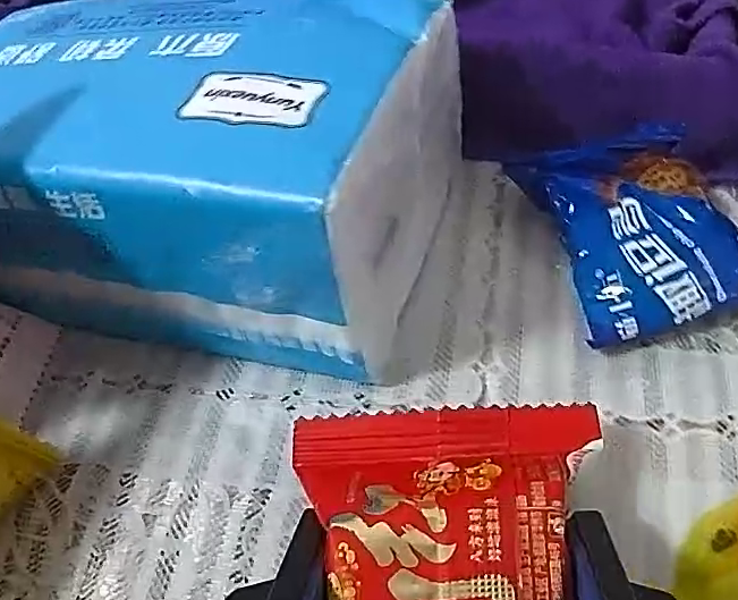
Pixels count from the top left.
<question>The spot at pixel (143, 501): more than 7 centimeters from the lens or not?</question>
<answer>yes</answer>
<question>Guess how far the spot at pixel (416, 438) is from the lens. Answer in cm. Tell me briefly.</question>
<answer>Estimated at 10.9 centimeters.</answer>
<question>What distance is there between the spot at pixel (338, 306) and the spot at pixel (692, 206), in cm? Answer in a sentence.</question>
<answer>They're about 8.9 centimeters apart.</answer>
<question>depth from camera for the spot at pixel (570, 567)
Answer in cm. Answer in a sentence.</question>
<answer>It's roughly 9.8 centimeters from the lens.</answer>
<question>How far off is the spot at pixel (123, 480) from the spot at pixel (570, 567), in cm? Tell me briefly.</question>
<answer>~9.4 centimeters</answer>
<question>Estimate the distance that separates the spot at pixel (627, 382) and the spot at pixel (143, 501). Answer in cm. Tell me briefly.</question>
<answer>Estimated: 10.6 centimeters.</answer>
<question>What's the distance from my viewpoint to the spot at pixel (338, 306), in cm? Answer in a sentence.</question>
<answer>It's roughly 12.7 centimeters from the lens.</answer>
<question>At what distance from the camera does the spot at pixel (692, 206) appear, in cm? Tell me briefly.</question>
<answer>15.3 centimeters, roughly.</answer>
